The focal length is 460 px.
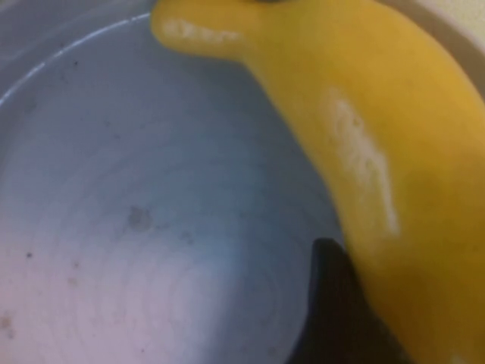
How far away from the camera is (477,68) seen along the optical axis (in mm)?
116

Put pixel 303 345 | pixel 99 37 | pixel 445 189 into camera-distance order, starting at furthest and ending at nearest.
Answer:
pixel 99 37, pixel 445 189, pixel 303 345

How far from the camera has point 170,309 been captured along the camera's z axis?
0.142 metres

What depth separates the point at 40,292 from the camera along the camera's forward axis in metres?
0.134

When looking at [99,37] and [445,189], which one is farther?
[99,37]

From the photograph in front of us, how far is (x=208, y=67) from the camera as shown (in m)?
0.123

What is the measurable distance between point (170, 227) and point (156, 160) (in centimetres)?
2.0

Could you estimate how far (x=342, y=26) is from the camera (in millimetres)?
99

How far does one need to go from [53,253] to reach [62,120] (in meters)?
0.038

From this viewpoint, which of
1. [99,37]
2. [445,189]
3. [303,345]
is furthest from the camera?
[99,37]

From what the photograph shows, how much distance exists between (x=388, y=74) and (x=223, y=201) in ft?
0.194

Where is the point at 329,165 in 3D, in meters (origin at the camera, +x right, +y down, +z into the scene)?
(0.020, -0.006, 0.104)

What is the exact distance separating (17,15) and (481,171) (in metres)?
0.108

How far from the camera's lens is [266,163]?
132mm

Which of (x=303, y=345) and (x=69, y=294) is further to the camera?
(x=69, y=294)

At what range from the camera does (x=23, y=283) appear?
0.434ft

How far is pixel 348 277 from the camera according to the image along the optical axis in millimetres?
96

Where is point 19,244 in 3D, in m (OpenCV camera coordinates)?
(-0.062, 0.015, 0.129)

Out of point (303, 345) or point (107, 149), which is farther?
point (107, 149)

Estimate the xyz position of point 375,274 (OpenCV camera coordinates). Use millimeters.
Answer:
(29, 18, 100)

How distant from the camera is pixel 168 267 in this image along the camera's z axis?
5.44 inches

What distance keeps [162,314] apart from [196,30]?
8.4 centimetres

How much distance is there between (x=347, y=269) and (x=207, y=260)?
0.170ft
